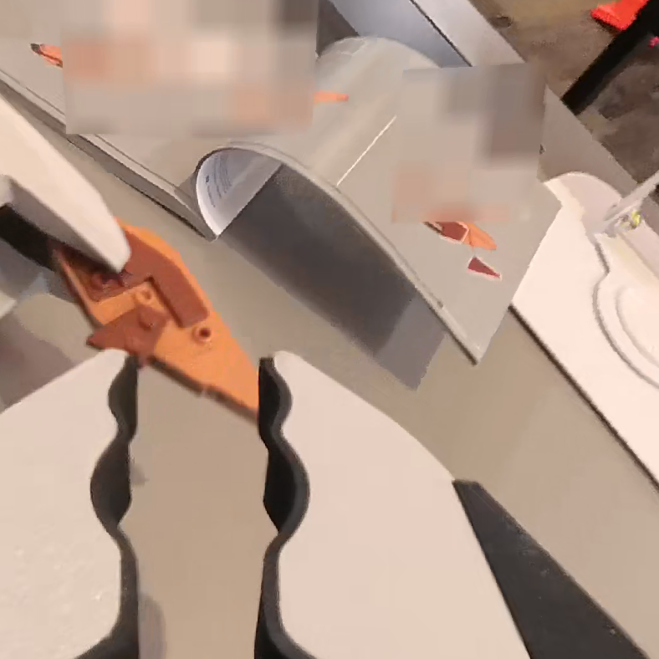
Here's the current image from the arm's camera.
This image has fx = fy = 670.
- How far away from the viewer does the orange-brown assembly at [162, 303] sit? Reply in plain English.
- About 169mm from the camera.
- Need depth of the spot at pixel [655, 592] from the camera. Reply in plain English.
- Roughly 323mm.
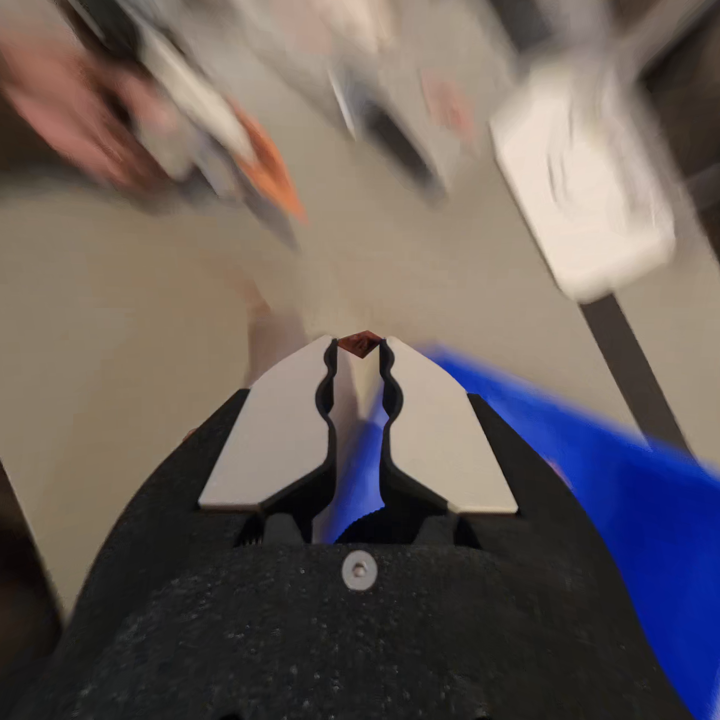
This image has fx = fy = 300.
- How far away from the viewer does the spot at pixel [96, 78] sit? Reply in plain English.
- About 201mm from the camera.
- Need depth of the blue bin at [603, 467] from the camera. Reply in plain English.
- Roughly 319mm.
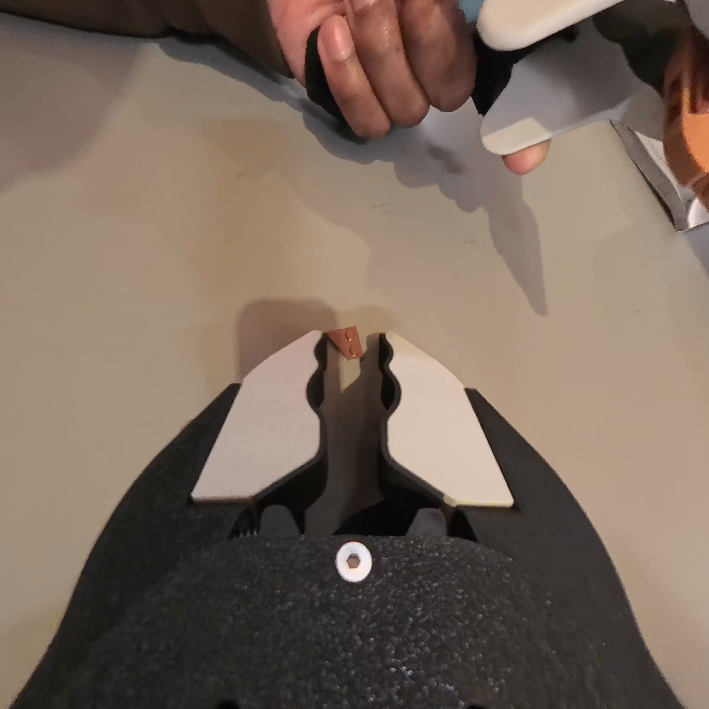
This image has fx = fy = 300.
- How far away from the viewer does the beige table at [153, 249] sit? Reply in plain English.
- About 145mm from the camera.
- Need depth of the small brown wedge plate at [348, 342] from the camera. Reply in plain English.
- Roughly 144mm.
